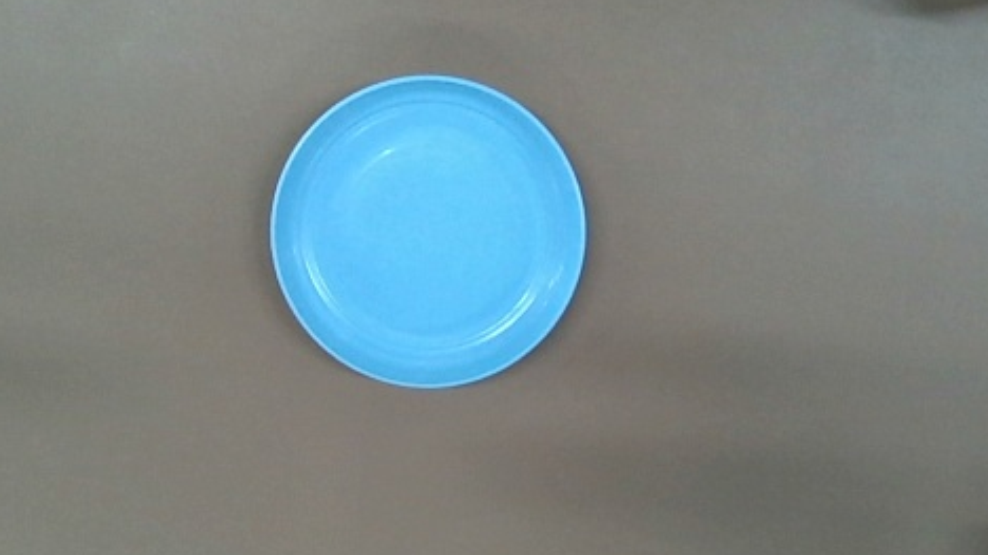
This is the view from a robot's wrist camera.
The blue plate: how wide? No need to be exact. 20 cm or so.
